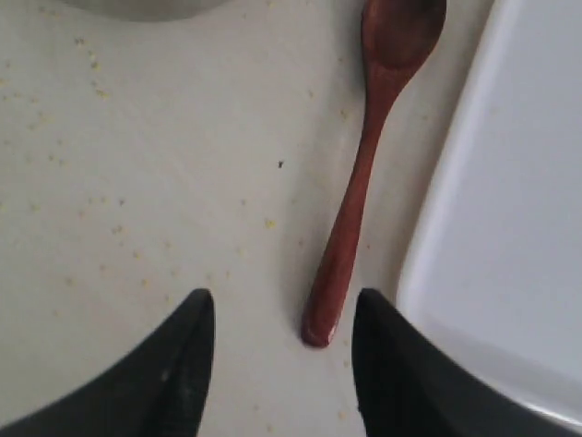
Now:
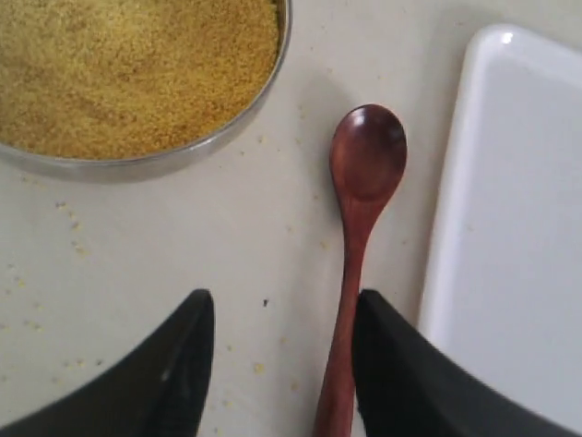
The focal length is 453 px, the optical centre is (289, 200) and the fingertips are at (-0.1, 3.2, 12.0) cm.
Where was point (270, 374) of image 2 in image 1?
[280, 230]
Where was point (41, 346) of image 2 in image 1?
[66, 182]
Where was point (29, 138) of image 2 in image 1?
out of view
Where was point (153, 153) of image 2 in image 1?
out of view
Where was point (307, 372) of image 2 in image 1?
[314, 231]
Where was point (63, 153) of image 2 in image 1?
out of view
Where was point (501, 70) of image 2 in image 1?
out of view
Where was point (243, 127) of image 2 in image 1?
out of view
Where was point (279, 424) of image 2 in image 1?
[285, 273]
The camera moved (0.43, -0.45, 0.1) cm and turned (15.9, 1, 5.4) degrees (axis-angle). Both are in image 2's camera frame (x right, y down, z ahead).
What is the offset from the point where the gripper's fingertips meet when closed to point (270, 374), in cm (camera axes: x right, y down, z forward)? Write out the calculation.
Same point in image 1: (280, 230)
Lens distortion: small, but the point shifts too little to triangulate reliably
Estimated depth ≈ 20.1 cm
Right of the camera = (x - centre x) × depth / focal length = (270 - 289) × 20.1 / 453 = -0.8 cm
Down from the camera = (y - centre y) × depth / focal length = (374 - 200) × 20.1 / 453 = 7.7 cm
Offset = (right, down, depth) - fingertips = (-0.8, 7.7, 20.1) - (-0.1, 3.2, 12.0) = (-0.7, 4.5, 8.1) cm
Between the fingers? no
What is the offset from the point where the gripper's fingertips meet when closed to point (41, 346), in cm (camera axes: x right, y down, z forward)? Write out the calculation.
Same point in image 1: (66, 182)
Lens distortion: small, but the point shifts too little to triangulate reliably
Estimated depth ≈ 18.6 cm
Right of the camera = (x - centre x) × depth / focal length = (41 - 289) × 18.6 / 453 = -10.2 cm
Down from the camera = (y - centre y) × depth / focal length = (346 - 200) × 18.6 / 453 = 6.0 cm
Offset = (right, down, depth) - fingertips = (-10.2, 6.0, 18.6) - (-0.1, 3.2, 12.0) = (-10.1, 2.8, 6.6) cm
Between the fingers? no
